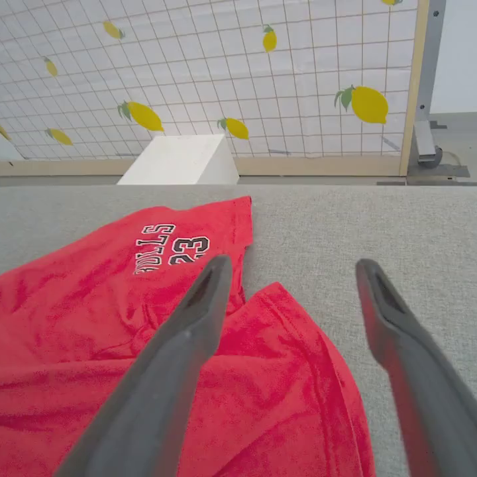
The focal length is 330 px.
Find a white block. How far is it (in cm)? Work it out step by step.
Pixel: (183, 159)
Edges: (135, 160), (232, 159)
Span in the image = √((232 − 135)² + (160 − 159)²) = 97 px
Real span ≈ 25.4 cm
Distance from the camera = focal length × real span ÷ span in the image = 330 × 25.4 ÷ 97 = 86.4 cm
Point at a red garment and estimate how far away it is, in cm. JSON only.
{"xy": [15, 356], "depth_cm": 22.3}
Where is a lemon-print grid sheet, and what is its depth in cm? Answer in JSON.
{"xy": [95, 75], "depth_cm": 81.4}
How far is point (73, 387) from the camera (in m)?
0.201
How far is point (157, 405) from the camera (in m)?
0.062
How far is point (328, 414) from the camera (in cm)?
18.0
